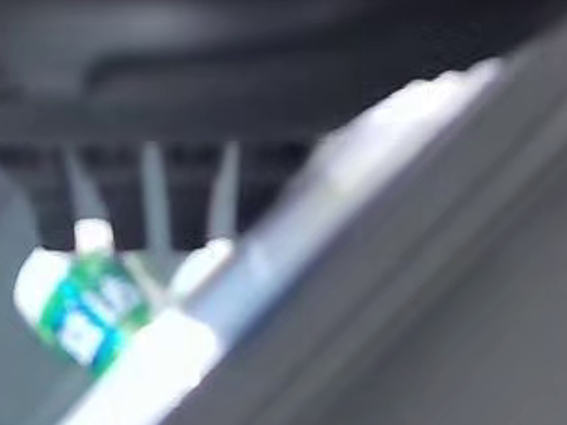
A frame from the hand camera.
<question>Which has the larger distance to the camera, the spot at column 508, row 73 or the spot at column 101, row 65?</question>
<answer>the spot at column 508, row 73</answer>
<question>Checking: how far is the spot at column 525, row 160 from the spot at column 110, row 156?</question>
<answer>12.1 centimetres</answer>
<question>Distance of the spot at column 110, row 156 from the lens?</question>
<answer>9.4 centimetres</answer>
